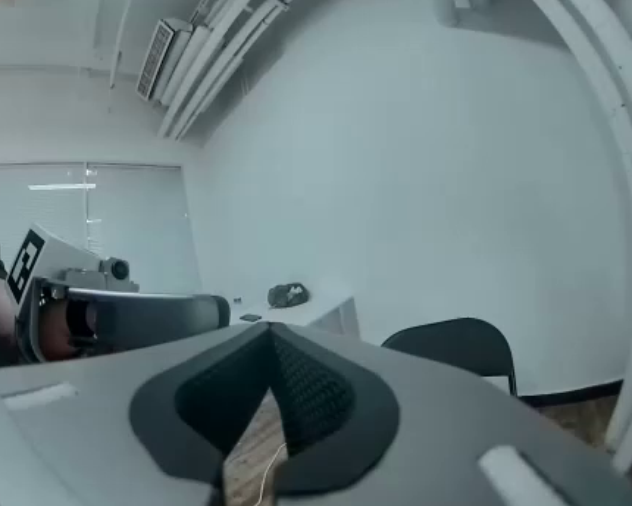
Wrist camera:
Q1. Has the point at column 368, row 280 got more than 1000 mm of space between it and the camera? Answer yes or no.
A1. Yes.

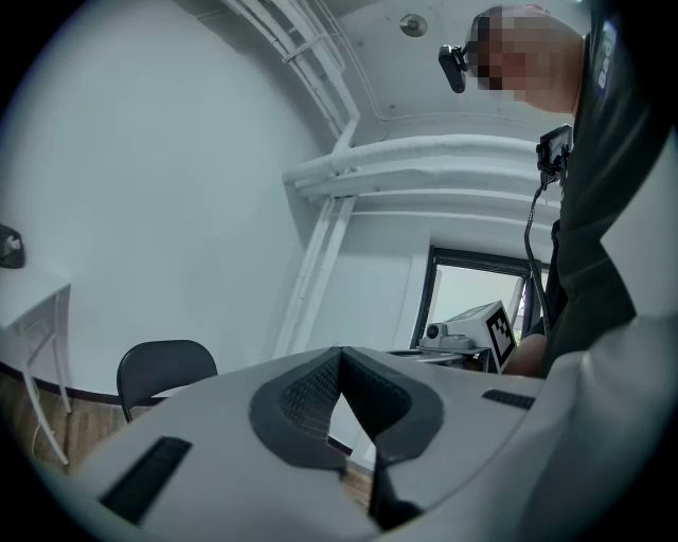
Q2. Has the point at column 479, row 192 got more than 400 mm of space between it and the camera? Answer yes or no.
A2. Yes.

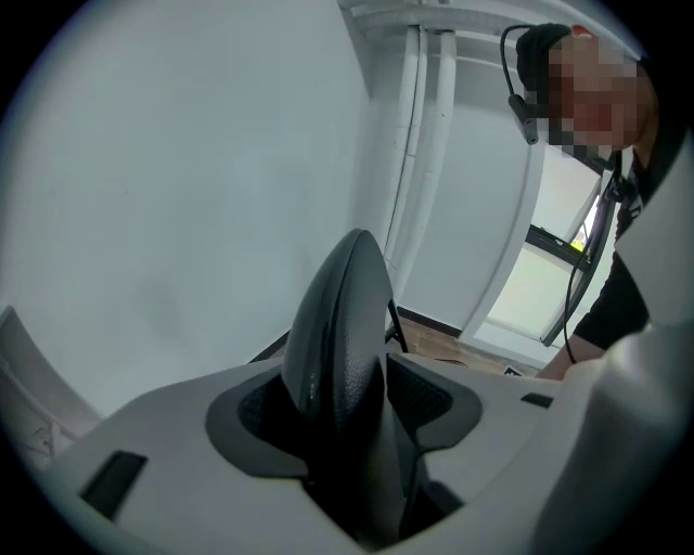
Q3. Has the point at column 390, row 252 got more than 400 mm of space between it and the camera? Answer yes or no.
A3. Yes.

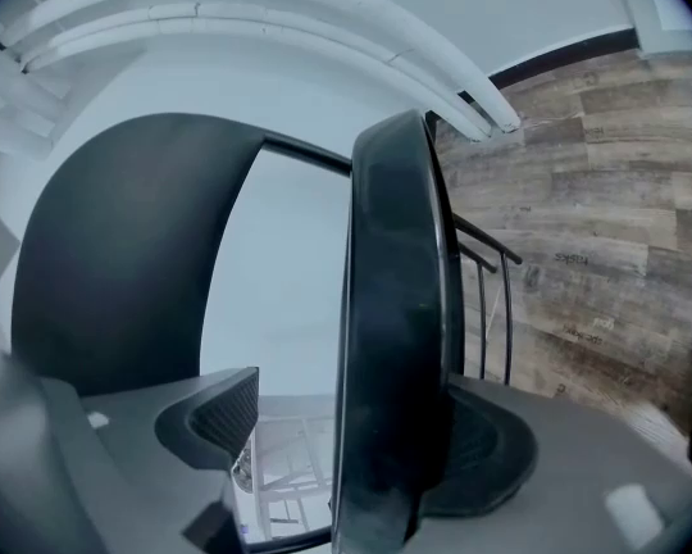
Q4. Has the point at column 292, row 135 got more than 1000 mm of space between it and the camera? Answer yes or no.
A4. No.

